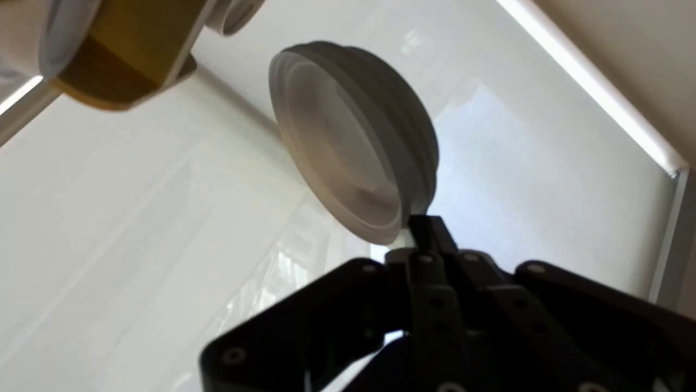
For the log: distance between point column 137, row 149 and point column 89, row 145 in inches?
3.4 in
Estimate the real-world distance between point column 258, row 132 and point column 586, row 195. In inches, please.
35.4 in
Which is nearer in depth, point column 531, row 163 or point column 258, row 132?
point column 258, row 132
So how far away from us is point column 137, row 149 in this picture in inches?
31.9 in
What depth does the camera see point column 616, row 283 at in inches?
42.3 in
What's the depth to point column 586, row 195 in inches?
43.7 in
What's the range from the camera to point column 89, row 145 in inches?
30.9 in
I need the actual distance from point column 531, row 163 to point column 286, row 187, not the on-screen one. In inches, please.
26.3 in
